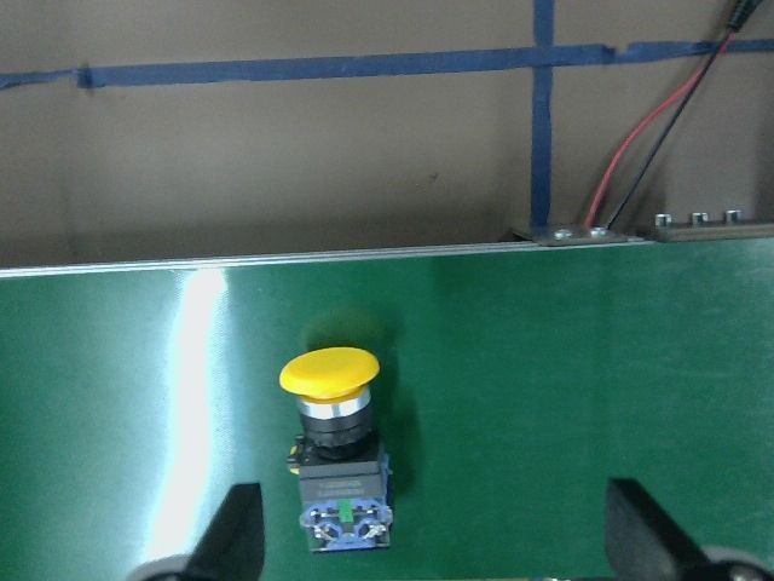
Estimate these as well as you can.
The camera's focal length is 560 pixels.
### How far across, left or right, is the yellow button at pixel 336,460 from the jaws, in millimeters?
left: 33

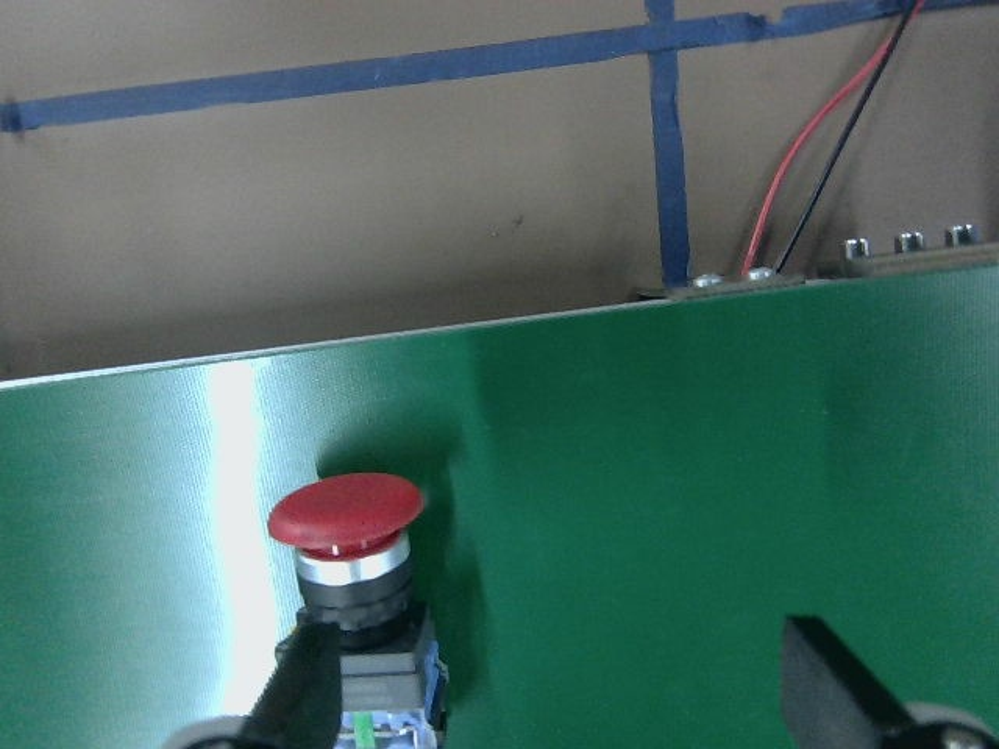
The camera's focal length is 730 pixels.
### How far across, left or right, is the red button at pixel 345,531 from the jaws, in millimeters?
left: 51

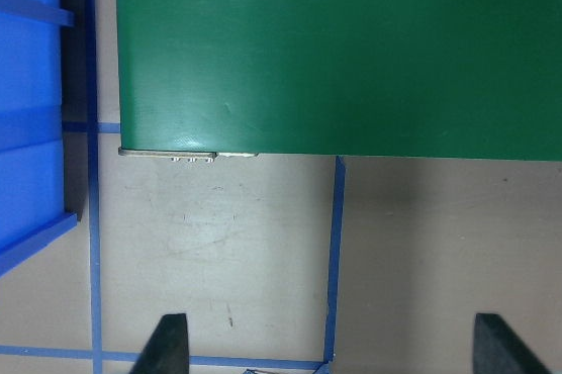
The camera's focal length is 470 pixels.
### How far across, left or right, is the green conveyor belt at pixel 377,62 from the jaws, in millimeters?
right: 48

